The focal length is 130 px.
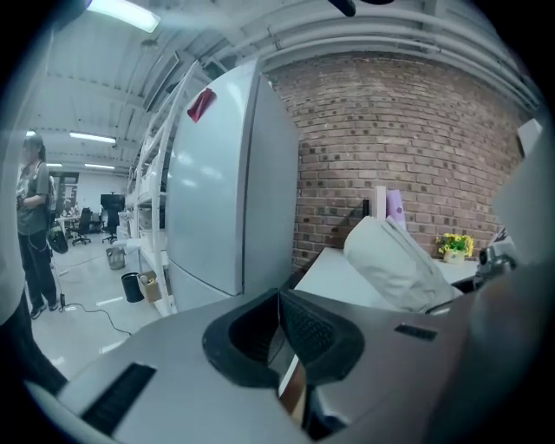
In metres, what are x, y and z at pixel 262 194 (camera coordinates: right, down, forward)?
(-0.052, -0.099, 0.463)

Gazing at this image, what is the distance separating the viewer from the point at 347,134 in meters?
0.73

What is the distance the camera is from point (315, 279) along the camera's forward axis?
1.310 ft

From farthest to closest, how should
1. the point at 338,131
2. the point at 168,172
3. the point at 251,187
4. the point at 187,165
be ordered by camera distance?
1. the point at 338,131
2. the point at 168,172
3. the point at 187,165
4. the point at 251,187

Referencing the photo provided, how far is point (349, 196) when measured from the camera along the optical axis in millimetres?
756

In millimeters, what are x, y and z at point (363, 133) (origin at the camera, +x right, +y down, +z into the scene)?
(579, -594, 680)

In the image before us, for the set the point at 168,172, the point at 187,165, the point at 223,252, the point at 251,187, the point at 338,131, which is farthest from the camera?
the point at 338,131

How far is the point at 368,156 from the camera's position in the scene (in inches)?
26.96

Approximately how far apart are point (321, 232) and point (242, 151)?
69.3 centimetres

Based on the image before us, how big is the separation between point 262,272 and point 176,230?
42.4 cm

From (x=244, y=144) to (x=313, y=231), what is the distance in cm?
69.1

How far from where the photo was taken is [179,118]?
53.0 cm

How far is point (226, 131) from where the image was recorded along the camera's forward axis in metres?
0.35

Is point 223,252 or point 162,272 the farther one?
point 162,272

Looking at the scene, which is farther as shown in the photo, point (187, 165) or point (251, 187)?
point (187, 165)

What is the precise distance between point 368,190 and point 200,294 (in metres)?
1.02

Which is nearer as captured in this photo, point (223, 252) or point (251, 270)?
point (223, 252)

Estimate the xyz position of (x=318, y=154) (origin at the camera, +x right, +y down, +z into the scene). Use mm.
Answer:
(289, -467, 828)

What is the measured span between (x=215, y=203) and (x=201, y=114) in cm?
41.7

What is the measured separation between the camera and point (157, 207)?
558 millimetres

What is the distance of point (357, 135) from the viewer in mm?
701

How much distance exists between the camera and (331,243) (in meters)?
0.81

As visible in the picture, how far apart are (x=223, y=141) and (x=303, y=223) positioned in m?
0.69
